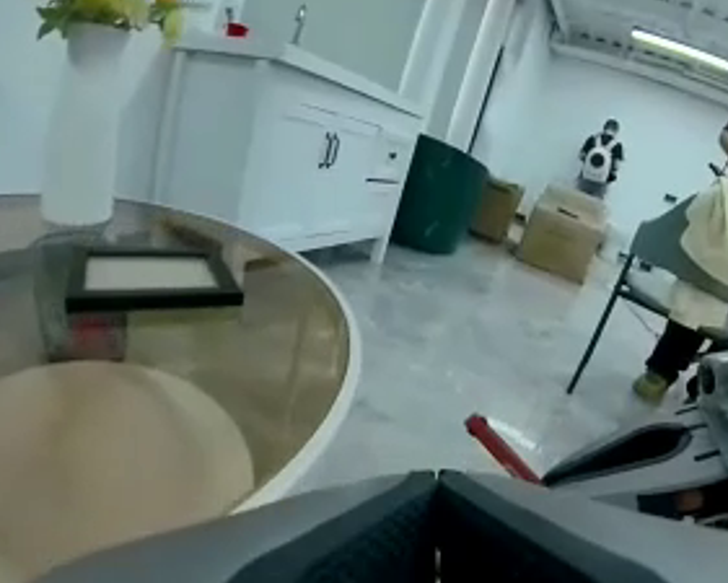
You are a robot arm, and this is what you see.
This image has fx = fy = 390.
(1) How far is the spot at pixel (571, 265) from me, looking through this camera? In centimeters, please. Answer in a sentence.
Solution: The spot at pixel (571, 265) lies at roughly 272.3 cm from the camera.
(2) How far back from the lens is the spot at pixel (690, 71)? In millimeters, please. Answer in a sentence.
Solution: The spot at pixel (690, 71) appears at a camera distance of 3221 mm.
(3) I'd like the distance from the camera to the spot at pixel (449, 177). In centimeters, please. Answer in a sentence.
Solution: The camera is separated from the spot at pixel (449, 177) by 209.2 cm.
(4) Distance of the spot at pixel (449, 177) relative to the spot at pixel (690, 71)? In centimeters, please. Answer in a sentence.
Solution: The distance from the spot at pixel (690, 71) to the spot at pixel (449, 177) is 397.4 cm.
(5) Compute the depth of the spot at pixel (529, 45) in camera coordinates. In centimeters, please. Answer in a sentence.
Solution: From where the picture was taken, the spot at pixel (529, 45) is about 369.6 cm away.
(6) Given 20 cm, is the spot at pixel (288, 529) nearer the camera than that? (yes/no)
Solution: Yes.
